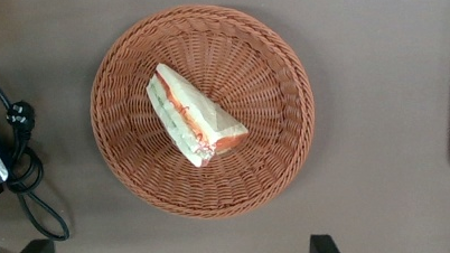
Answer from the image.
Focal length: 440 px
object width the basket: 29.3 centimetres
